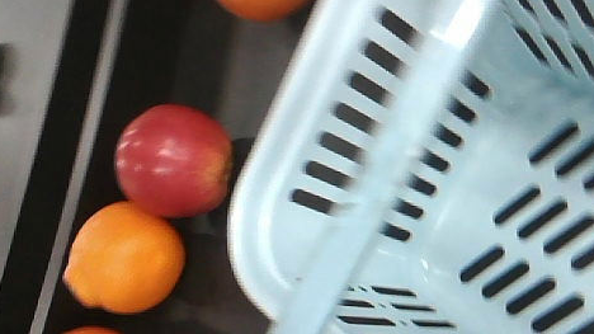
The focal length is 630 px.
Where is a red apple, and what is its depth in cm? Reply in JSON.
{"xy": [173, 154], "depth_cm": 48.0}
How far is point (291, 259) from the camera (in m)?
0.313
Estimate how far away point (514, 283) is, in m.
0.365
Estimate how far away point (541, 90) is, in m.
0.369
